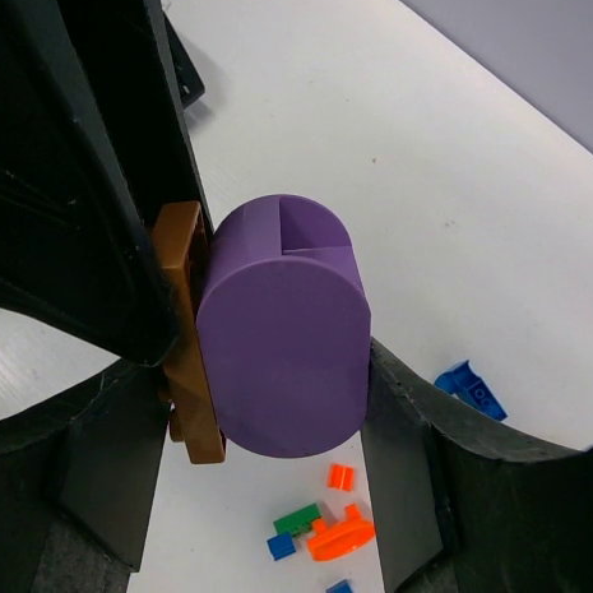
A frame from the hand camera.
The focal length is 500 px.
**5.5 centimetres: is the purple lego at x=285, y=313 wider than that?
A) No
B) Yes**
A) No

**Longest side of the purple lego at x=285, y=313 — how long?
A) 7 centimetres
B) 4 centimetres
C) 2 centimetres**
A) 7 centimetres

